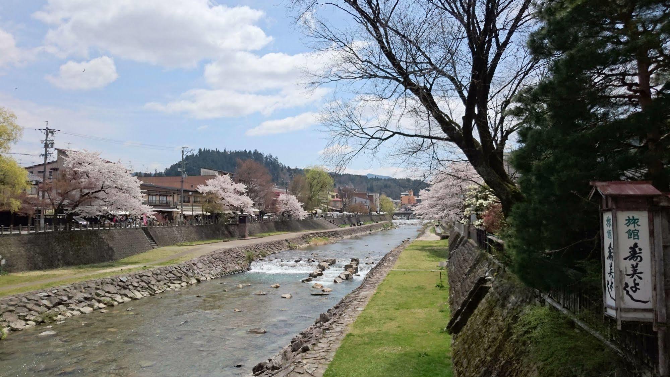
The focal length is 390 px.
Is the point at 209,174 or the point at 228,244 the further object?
the point at 209,174

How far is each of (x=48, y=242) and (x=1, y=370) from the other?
15239 millimetres

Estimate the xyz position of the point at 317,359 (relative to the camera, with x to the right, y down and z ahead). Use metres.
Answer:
(-0.40, 4.00, 9.20)

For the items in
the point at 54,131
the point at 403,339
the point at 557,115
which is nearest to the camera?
the point at 557,115

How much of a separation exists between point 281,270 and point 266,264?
3.66 meters

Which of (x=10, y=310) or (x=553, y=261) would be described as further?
(x=10, y=310)

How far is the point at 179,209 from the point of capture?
54375mm

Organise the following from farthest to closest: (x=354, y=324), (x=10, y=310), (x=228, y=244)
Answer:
(x=228, y=244)
(x=10, y=310)
(x=354, y=324)

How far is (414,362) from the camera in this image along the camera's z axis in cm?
839

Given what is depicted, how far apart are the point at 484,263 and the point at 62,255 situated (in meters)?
25.4

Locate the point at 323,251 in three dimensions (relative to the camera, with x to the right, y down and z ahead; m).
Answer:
(-1.23, 6.97, 43.78)

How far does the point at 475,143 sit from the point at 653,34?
3.60 m

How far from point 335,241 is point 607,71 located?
2079 inches

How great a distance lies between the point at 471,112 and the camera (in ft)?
25.0

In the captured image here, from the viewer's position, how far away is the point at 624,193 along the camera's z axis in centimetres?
377

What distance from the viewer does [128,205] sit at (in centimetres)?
2753

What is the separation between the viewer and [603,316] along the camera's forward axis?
4.55 m

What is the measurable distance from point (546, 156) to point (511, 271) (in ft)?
6.87

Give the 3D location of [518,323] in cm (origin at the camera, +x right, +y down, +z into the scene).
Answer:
(286, 210, 611)

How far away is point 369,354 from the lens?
901 centimetres

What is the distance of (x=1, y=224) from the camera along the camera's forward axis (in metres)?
27.5

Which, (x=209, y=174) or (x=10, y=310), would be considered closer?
(x=10, y=310)

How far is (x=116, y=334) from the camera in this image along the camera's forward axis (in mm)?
14727
